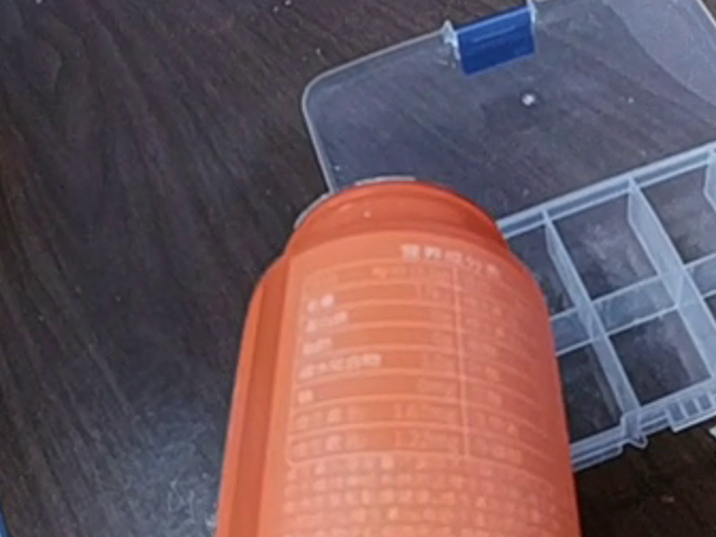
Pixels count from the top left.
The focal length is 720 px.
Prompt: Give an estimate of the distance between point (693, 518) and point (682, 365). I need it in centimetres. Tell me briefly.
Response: Straight-line distance, point (693, 518) to point (682, 365): 3.6 centimeters.

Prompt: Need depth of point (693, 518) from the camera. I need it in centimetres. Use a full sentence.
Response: The camera sees point (693, 518) at a depth of 14.7 centimeters.

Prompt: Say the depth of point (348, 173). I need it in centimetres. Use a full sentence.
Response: The camera sees point (348, 173) at a depth of 23.5 centimeters.

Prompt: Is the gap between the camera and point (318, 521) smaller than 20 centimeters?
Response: Yes

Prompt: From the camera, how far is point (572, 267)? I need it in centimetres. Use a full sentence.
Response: From the viewpoint of this photo, point (572, 267) is 17.8 centimeters away.

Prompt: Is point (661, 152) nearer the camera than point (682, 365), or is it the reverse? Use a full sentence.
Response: Of point (661, 152) and point (682, 365), the camera is closer to point (682, 365).

